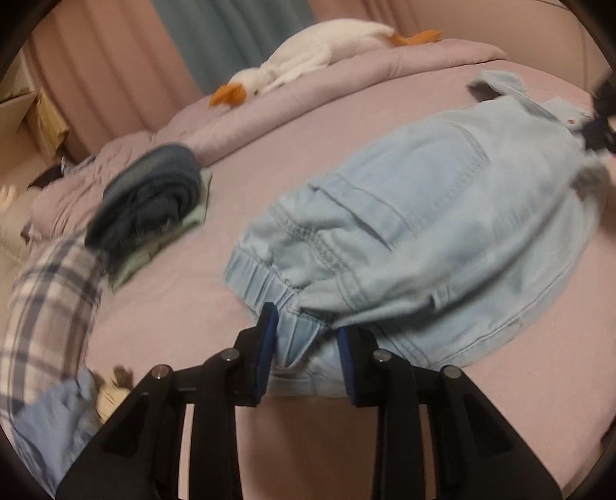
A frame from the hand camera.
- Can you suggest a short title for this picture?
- Laundry on the Bed
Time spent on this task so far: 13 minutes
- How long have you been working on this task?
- 13 minutes
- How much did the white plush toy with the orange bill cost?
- I can't tell its price from what I see.
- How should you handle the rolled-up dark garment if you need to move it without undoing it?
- Grip it gently around the middle and lift it slowly so the roll stays together.
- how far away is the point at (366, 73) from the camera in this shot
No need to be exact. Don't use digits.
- Four hundred fifty-seven millimetres.
